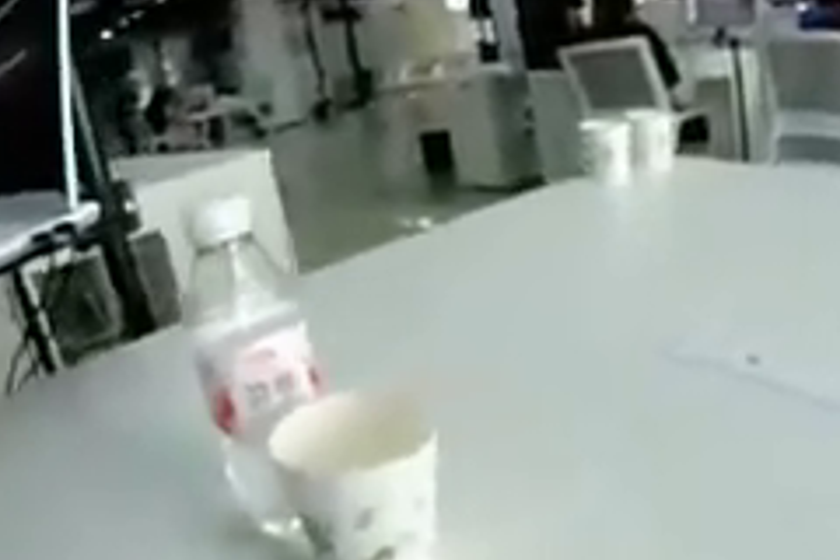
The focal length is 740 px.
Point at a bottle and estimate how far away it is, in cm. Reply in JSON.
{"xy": [253, 341], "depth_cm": 33.4}
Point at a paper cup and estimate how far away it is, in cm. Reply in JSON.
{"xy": [386, 491], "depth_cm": 28.2}
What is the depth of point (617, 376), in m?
0.471
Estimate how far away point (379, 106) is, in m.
5.099
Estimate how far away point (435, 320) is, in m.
0.622
